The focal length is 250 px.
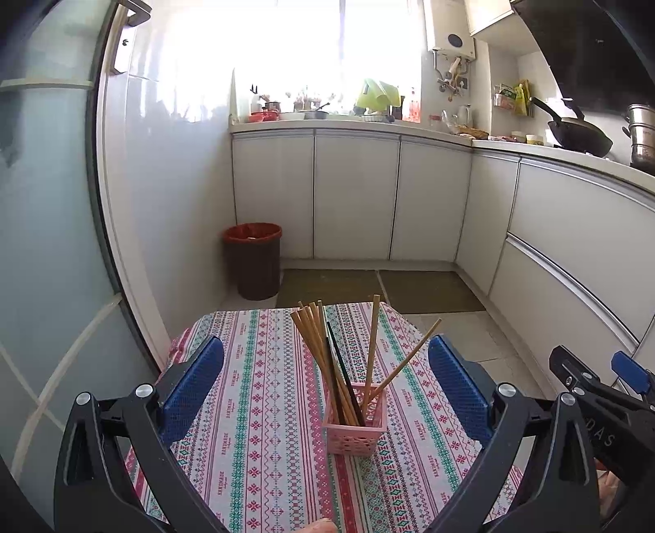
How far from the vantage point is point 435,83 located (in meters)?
1.324

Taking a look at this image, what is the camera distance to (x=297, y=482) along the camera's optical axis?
0.264m

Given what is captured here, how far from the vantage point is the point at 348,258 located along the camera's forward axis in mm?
1365

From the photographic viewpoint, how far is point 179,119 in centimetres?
57.7

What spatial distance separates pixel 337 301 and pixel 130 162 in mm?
981

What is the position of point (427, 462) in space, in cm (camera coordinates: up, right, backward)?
(-30.1, 15.5, -28.4)

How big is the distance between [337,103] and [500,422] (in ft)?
6.224

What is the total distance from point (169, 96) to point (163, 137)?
129mm

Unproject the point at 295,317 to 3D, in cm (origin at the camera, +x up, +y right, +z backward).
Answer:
(-6.1, -4.0, -30.9)

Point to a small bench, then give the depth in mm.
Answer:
[254, 414], 369 mm

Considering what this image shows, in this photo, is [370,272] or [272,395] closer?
[272,395]

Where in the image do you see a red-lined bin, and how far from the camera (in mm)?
(251, 260), 1051 mm

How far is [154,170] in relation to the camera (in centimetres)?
51.4

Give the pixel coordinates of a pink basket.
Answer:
(355, 431)

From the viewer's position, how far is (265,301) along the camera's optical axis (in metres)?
1.140

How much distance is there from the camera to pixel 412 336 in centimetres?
56.0

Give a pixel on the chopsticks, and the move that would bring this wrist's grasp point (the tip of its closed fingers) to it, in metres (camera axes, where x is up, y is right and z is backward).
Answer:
(327, 361), offset (-0.079, 0.000, -0.165)

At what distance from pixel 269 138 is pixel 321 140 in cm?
24.8

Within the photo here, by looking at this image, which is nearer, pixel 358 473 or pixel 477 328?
pixel 358 473

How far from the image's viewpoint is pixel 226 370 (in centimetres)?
45.2

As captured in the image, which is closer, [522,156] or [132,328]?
[132,328]
